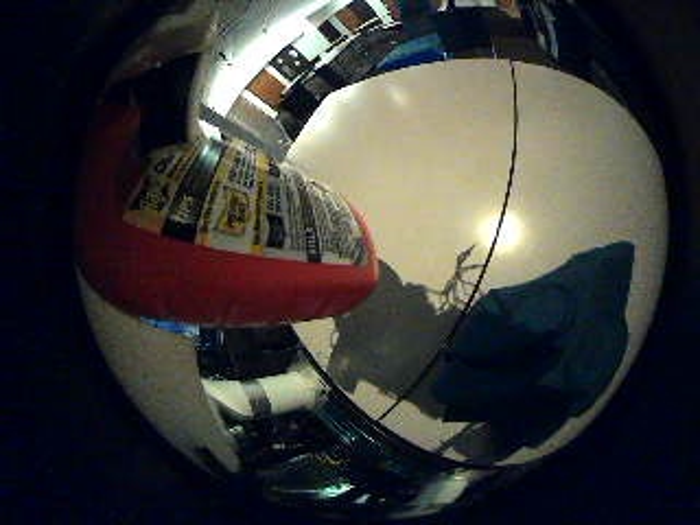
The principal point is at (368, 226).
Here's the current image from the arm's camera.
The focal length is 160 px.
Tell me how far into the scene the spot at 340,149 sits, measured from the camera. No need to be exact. roughly 46 centimetres
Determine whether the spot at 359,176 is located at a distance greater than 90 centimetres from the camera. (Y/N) N
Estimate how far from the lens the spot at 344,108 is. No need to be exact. roughly 58 centimetres
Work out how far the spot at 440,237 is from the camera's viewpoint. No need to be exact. roughly 22 centimetres
